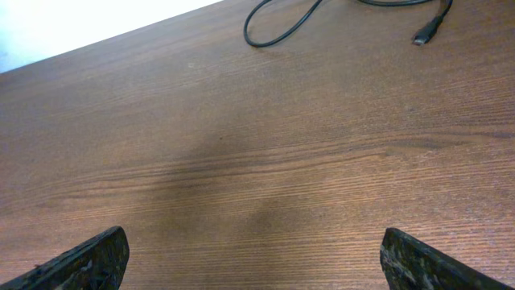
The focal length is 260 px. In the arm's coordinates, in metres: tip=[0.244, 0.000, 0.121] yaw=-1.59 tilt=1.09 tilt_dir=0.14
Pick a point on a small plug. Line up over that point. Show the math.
Small plug: at (426, 32)
Going straight down, the gripper lands: below the image
Gap right in the image ≈ 0.173 m
Gap up in the image ≈ 0.262 m
Image right, in the arm's axes = (cos(yaw), sin(yaw)) = (cos(-1.59), sin(-1.59)) = (-0.019, -1.000)
Image up, in the arm's axes = (-sin(yaw), cos(yaw)) = (1.000, -0.019)
Move = gap right · image right + gap up · image up = 0.173 · (-0.019, -1.000) + 0.262 · (1.000, -0.019) = (0.259, -0.178) m
Target = tip + move = (0.244, 0.000) + (0.259, -0.178) = (0.503, -0.178) m
Distance to move = √(0.259² + (-0.178)²) = 0.314 m
Lined up already (within 0.02 m)? 0.314 ≥ 0.02, so no
